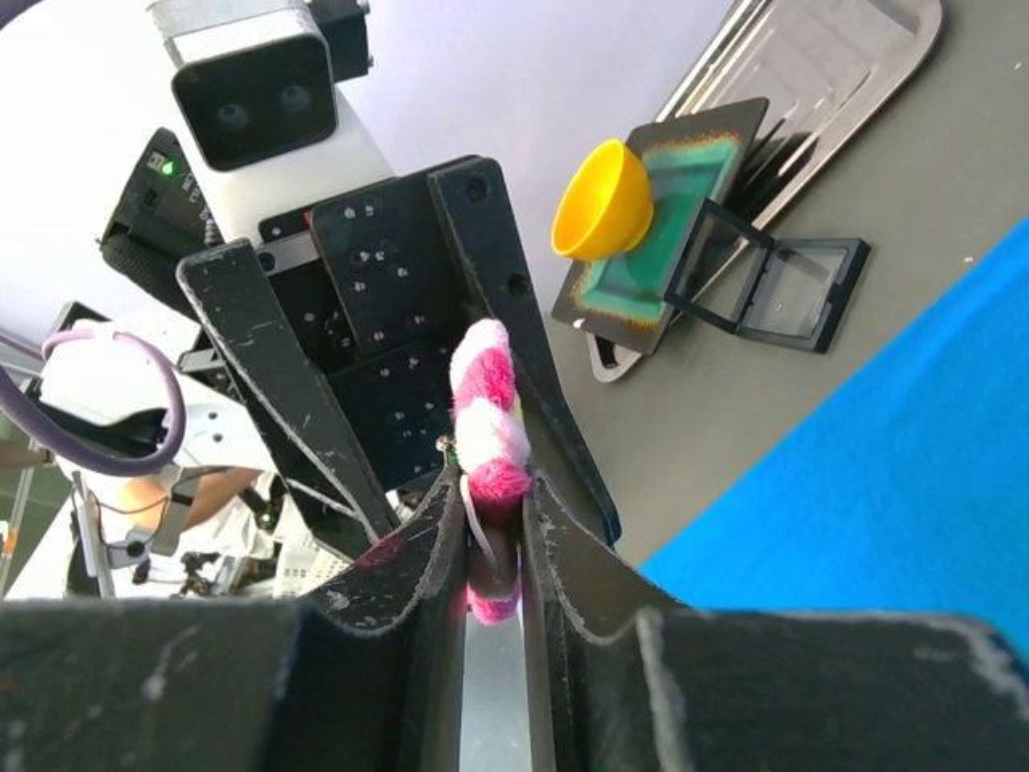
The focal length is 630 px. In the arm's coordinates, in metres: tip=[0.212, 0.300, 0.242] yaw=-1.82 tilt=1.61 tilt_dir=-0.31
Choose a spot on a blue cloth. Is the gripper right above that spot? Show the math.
Blue cloth: pixel (888, 505)
Spot straight below the gripper: (1016, 665)
Error right in the picture ≈ -0.015 m
Error up in the picture ≈ 0.080 m
Picture right, in the arm's axes = (cos(yaw), sin(yaw)) = (cos(-1.82), sin(-1.82)) = (-0.247, -0.969)
Picture up, in the arm's axes = (-sin(yaw), cos(yaw)) = (0.969, -0.247)
Move = error right × picture right + error up × picture up = -0.015 × (-0.247, -0.969) + 0.080 × (0.969, -0.247) = (0.081, -0.005) m
Target = tip + move = (0.212, 0.300) + (0.081, -0.005) = (0.293, 0.295) m
Length of the move = √(0.081² + (-0.005)²) = 0.081 m
Lined up (within 0.02 m)? 0.081 ≥ 0.02, so no
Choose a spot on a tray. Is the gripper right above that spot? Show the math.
Tray: pixel (873, 44)
Spot straight below the gripper: (1016, 665)
Error right in the picture ≈ 0.117 m, ignoring height (the point only appears left of the landing spot because of the viewpoint)
Error up in the picture ≈ 0.360 m
Picture right, in the arm's axes = (cos(yaw), sin(yaw)) = (cos(-1.82), sin(-1.82)) = (-0.247, -0.969)
Picture up, in the arm's axes = (-sin(yaw), cos(yaw)) = (0.969, -0.247)
Move = error right × picture right + error up × picture up = 0.117 × (-0.247, -0.969) + 0.360 × (0.969, -0.247) = (0.320, -0.202) m
Target = tip + move = (0.212, 0.300) + (0.320, -0.202) = (0.532, 0.098) m
Length of the move = √(0.320² + (-0.202)²) = 0.378 m
Lined up (within 0.02 m)? 0.378 ≥ 0.02, so no
